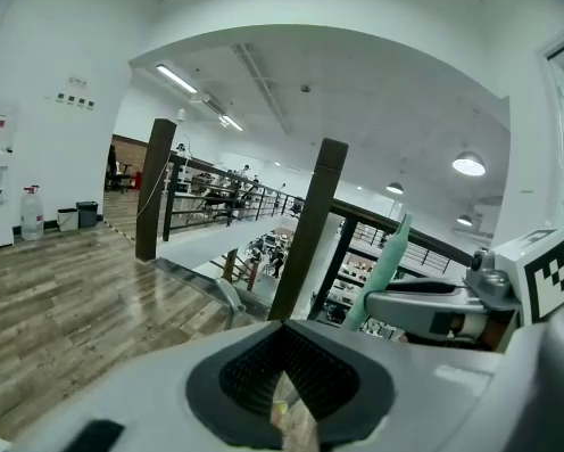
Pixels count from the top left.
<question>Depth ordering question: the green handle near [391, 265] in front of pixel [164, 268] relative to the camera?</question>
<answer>yes</answer>
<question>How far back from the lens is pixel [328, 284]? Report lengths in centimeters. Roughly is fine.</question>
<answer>102 centimeters</answer>
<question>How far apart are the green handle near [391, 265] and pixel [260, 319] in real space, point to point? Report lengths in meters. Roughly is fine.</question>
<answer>1.29 meters</answer>
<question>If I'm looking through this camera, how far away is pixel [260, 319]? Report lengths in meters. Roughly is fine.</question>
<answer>1.21 meters</answer>
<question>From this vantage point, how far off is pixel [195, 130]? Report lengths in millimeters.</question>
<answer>5264 millimeters</answer>
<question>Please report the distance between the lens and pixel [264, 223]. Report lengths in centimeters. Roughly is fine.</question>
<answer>481 centimeters</answer>
